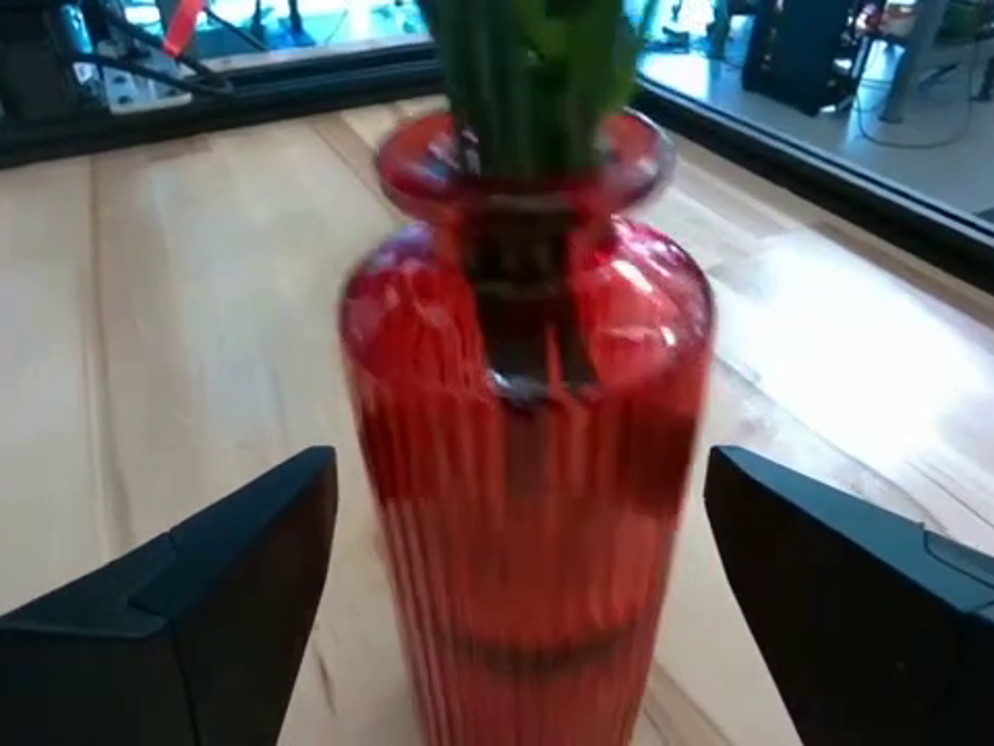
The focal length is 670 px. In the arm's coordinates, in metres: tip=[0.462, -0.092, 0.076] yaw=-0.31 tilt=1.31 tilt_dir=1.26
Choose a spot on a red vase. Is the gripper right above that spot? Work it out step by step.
Red vase: pixel (522, 448)
Going straight down, the gripper lands at: (527, 722)
Offset right in the picture ≈ -0.005 m
Offset up in the picture ≈ -0.021 m, after correcting for the viewing angle (in raw pixels, the point is above the landing spot)
Picture right, in the arm's axes = (cos(yaw), sin(yaw)) = (cos(-0.31), sin(-0.31)) = (0.952, -0.305)
Picture up, in the arm's axes = (-sin(yaw), cos(yaw)) = (0.305, 0.952)
Move = offset right · picture right + offset up · picture up = -0.005 · (0.952, -0.305) + (-0.021) · (0.305, 0.952) = (-0.011, -0.018) m
Target = tip + move = (0.462, -0.092) + (-0.011, -0.018) = (0.451, -0.110) m
Distance to move = √((-0.011)² + (-0.018)²) = 0.021 m
Lined up (within 0.02 m)? 0.021 ≥ 0.02, so no
